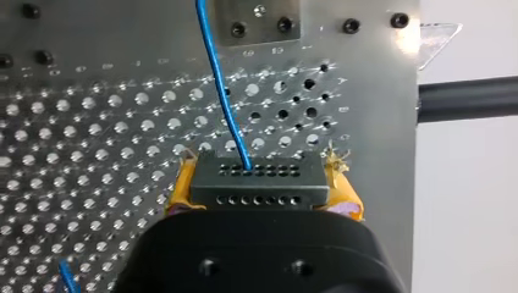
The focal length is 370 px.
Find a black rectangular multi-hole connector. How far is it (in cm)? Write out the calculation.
Pixel: (282, 184)
Edges: (192, 180), (326, 180)
Span in the image = 326 - 192 = 134 px
Actual span ≈ 4.2 cm
Distance = focal length * actual span / span in the image = 370 * 4.2 / 134 = 11.6 cm
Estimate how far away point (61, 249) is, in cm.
31.4
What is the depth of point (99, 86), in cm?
26.7
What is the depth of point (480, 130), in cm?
29.6
